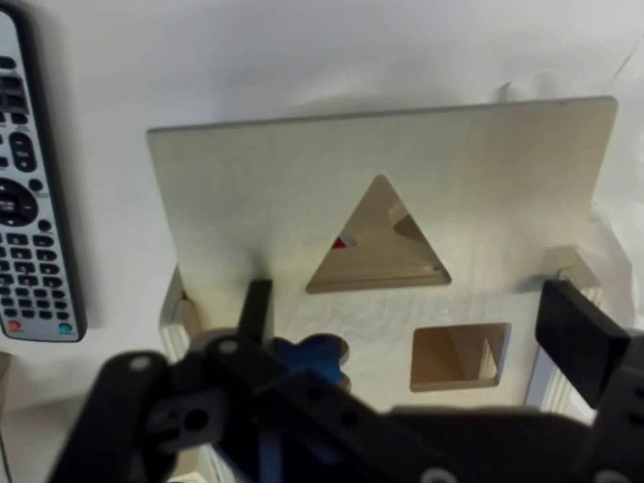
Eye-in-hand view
Query: Out of the spot at (496,145) and the spot at (400,267), which one is the farther away?
Result: Comparing the spot at (496,145) with the spot at (400,267), the object at greater depth is the spot at (400,267).
Query: Out of the spot at (398,164) and the spot at (8,282), which one is the farther away?
Result: Comparing the spot at (398,164) with the spot at (8,282), the object at greater depth is the spot at (8,282).
Query: Out of the spot at (616,383) and the spot at (450,37), which one is the farther away?
Result: Comparing the spot at (616,383) with the spot at (450,37), the object at greater depth is the spot at (450,37).
Query: Find the distance between the spot at (626,416) and the camera. [centimetres]
Result: The estimated depth of the spot at (626,416) from the camera is 8.6 centimetres.
